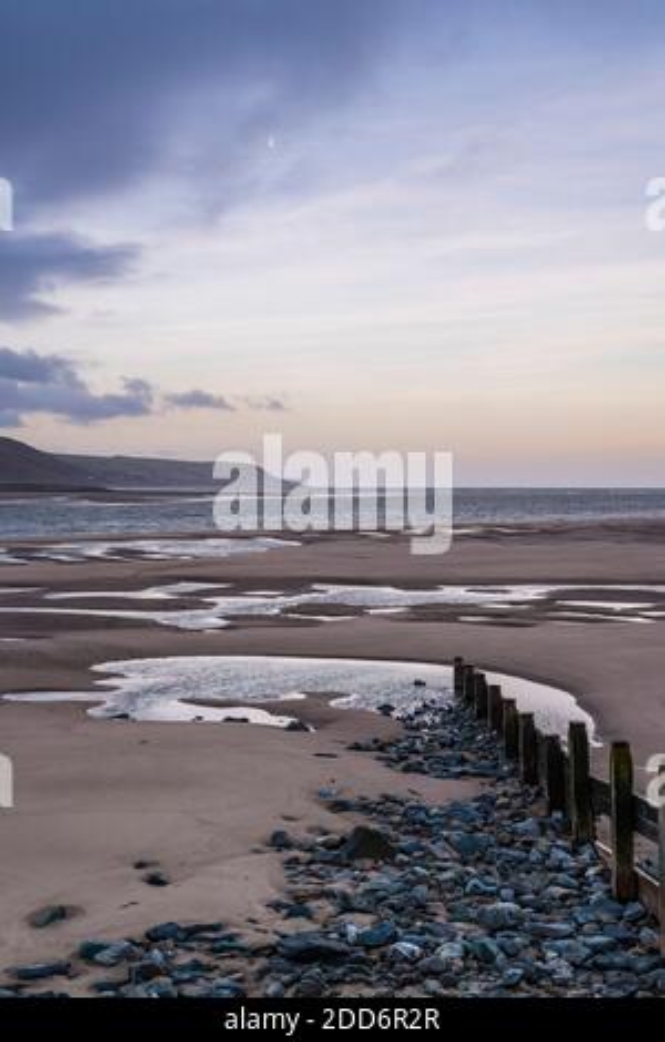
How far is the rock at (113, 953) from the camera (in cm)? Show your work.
Opposite edges: (85, 954), (135, 952)
Physical size ~ 37.4 cm
Apparent size = sqrt((135 - 85)**2 + (954 - 952)**2) = 50 px
Focal length ~ 1150 px
Depth = focal length * physical size / apparent size = 1150 * 37.4 / 50 = 860.2 cm
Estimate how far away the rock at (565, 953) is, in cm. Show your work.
Opposite edges: (543, 947), (592, 954)
Physical size ~ 37.8 cm
Apparent size = sqrt((592 - 543)**2 + (954 - 947)**2) = 49 px
Depth = focal length * physical size / apparent size = 1150 * 37.8 / 49 = 887.1 cm
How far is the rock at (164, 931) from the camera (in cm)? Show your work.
Opposite edges: (145, 934), (184, 930)
Physical size ~ 30.8 cm
Apparent size = sqrt((184 - 145)**2 + (934 - 930)**2) = 39 px
Depth = focal length * physical size / apparent size = 1150 * 30.8 / 39 = 908.2 cm
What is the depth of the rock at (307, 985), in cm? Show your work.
Opposite edges: (294, 986), (323, 986)
Physical size ~ 20.1 cm
Apparent size = 323 - 294 = 29 px
Depth = focal length * physical size / apparent size = 1150 * 20.1 / 29 = 797.1 cm
